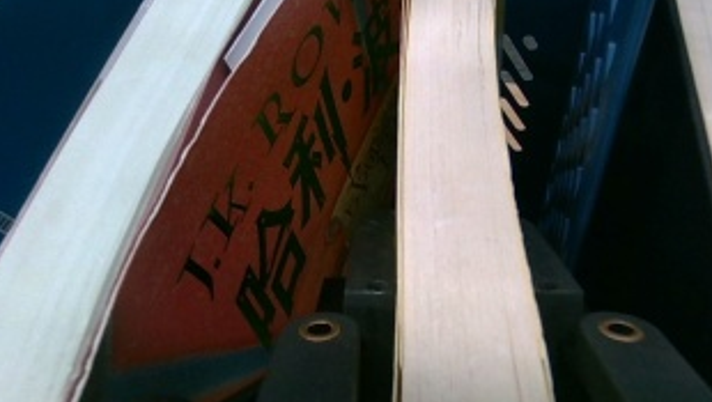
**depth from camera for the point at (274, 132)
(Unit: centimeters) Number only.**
9.0

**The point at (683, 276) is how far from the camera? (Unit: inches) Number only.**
3.6

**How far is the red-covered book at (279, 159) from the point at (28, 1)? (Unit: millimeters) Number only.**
56

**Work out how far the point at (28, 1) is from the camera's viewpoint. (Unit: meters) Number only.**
0.100

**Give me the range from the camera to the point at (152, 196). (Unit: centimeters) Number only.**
6.5

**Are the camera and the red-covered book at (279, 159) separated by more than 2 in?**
yes

